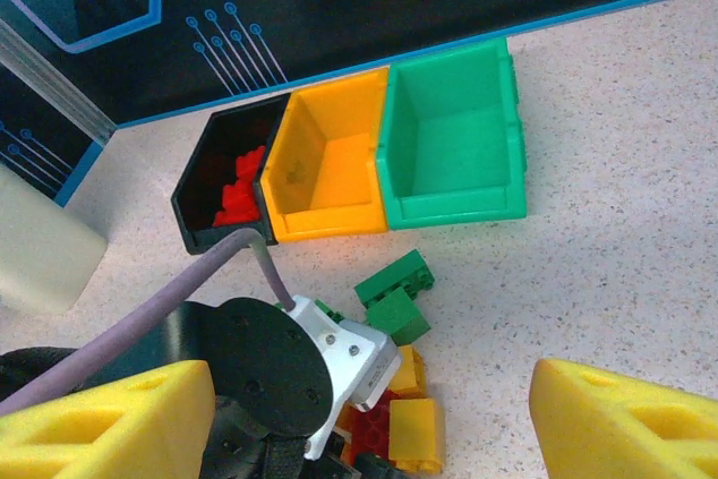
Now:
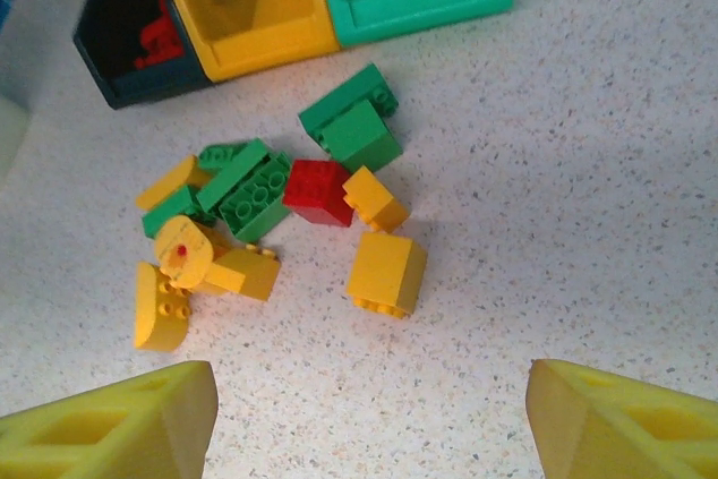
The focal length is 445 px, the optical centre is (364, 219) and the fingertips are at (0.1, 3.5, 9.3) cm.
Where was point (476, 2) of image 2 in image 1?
[498, 212]
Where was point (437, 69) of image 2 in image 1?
[466, 255]
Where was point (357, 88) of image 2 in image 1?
[403, 269]
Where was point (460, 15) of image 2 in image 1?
[486, 218]
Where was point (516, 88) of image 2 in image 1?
[530, 279]
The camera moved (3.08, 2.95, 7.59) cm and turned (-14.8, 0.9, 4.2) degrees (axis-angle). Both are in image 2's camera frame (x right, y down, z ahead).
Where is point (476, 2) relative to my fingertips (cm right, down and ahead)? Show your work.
Same point in image 1: (498, 212)
Lens distortion: small
With the camera's turn undone = (498, 212) rotated by (14.8, -0.9, -4.2) degrees = (491, 84)
Parallax in y = 84 - 2 = 82 px
Pixels from centre = 84 - 219 = -135 px
Depth = (focal length * move down - pixels from centre * move ahead) / parallax = (445 * 2.95 - (-135) * 7.59) / 82 = (1312.75 - (-1024.65)) / 82 = 2337.4 / 82 = 28.5 cm
Right of the camera ≈ 7.2 cm
Down from the camera ≈ -14.0 cm
From the fingertips = (right, down, depth) - fingertips = (7.2, -14.0, 28.5) - (0.1, 3.5, 9.3) = (7.1, -17.5, 19.2) cm
Between the fingers? no
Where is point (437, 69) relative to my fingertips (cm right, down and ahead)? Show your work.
Same point in image 1: (466, 255)
Lens distortion: small
With the camera's turn undone = (466, 255) rotated by (14.8, -0.9, -4.2) degrees = (458, 132)
Parallax in y = 132 - 69 = 63 px
Pixels from centre = 132 - 219 = -87 px
Depth = (focal length * move down - pixels from centre * move ahead) / parallax = (445 * 2.95 - (-87) * 7.59) / 63 = (1312.75 - (-660.33)) / 63 = 1973.08 / 63 = 31.3 cm
Right of the camera = (x - centre x) * depth / focal length = (437 - 364) * 31.3 / 445 = 5.1 cm
Down from the camera = (y - centre y) * depth / focal length = (69 - 219) * 31.3 / 445 = -10.6 cm
From the fingertips = (right, down, depth) - fingertips = (5.1, -10.6, 31.3) - (0.1, 3.5, 9.3) = (5.0, -14.1, 22.0) cm
Between the fingers? no
